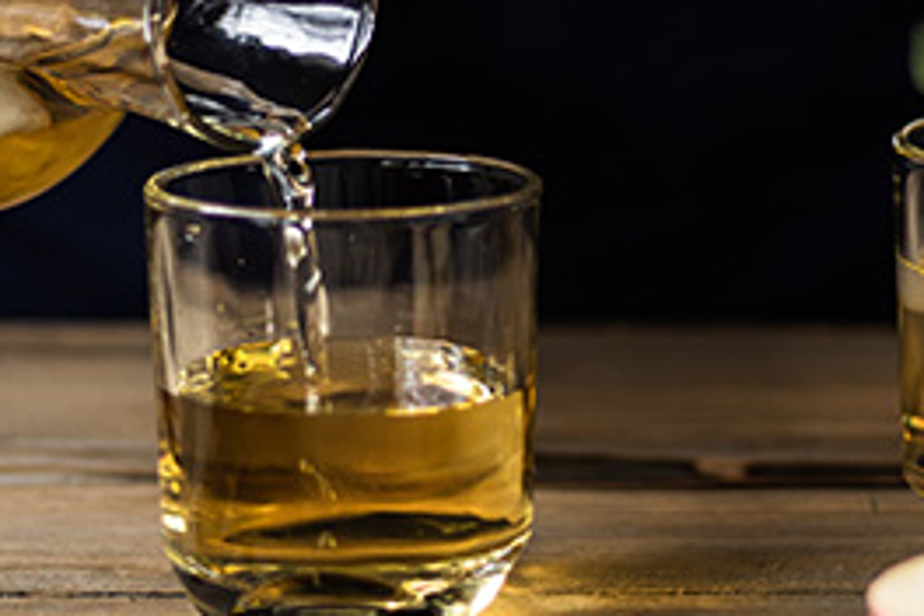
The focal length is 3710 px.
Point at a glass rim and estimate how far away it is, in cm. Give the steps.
Pixel: (495, 169)
Opposite edges: (141, 190), (540, 183)
Apparent size = sqrt((540 - 141)^2 + (190 - 183)^2) = 399 px
Actual size: about 8.1 cm
Depth = focal length * actual size / apparent size = 3710 * 8.1 / 399 = 75.3 cm
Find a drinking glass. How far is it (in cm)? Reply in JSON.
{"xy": [344, 390], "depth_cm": 73.2}
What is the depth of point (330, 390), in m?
0.731
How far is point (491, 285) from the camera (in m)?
0.738
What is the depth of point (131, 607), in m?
0.768
